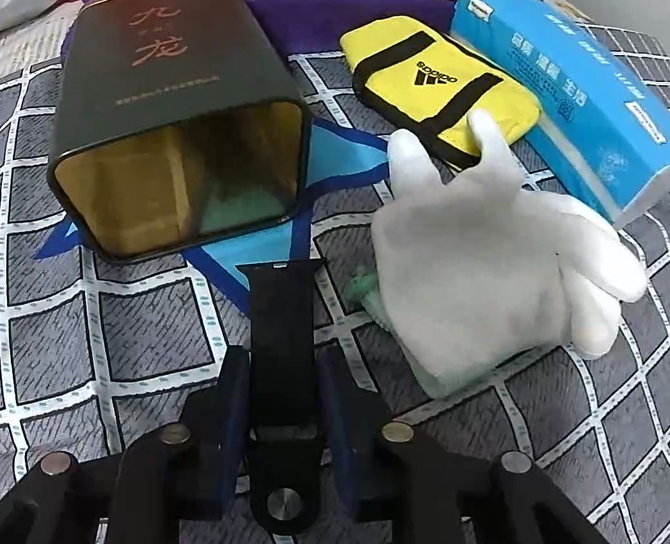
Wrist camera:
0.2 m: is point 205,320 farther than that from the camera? no
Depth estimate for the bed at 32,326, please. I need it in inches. It's about 4.3 in away.
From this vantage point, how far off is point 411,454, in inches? The camera is 3.0 in from point 411,454.
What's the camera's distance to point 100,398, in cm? Somewhere near 10.2 cm.
